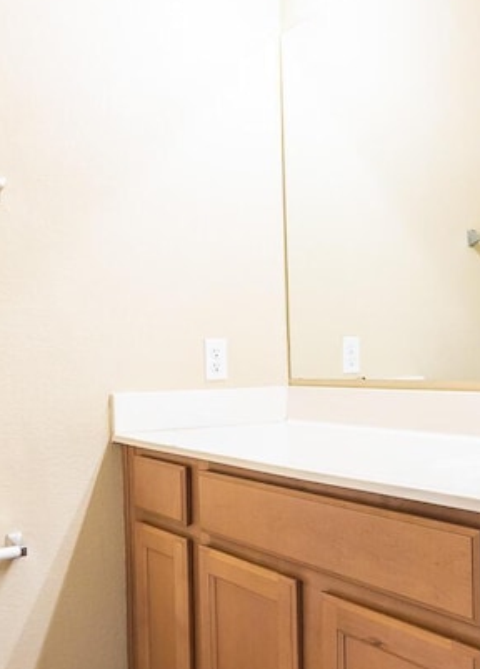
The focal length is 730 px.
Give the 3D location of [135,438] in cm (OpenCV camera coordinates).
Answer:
(-24, 25, 167)

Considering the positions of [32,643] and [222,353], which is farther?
[222,353]

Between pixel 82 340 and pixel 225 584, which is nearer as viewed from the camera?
pixel 225 584

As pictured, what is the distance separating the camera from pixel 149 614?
63.5 inches

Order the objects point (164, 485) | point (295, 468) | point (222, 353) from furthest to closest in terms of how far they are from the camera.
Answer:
1. point (222, 353)
2. point (164, 485)
3. point (295, 468)

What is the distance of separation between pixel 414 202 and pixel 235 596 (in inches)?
39.7

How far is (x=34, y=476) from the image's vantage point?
1.60 meters

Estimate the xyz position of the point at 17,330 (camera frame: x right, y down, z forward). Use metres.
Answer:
(-0.48, 0.00, 1.60)

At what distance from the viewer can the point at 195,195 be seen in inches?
74.4

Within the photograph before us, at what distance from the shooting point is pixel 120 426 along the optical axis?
5.63 ft

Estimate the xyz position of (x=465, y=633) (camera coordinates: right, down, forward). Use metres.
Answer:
(0.29, 0.38, 0.89)

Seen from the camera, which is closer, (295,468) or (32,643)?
(295,468)

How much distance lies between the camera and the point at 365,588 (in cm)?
104

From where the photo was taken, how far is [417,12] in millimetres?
1782

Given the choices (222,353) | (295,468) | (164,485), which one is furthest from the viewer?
(222,353)

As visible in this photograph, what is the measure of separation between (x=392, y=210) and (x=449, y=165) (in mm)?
178

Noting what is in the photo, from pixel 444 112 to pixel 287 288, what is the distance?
0.59 meters

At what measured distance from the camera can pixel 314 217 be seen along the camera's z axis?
1996 mm

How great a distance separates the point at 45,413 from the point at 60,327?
0.20 meters

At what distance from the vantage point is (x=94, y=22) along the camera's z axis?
1.76 meters

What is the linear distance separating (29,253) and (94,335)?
23 centimetres

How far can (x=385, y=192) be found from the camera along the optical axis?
6.05 feet

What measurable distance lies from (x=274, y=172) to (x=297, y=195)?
9 centimetres
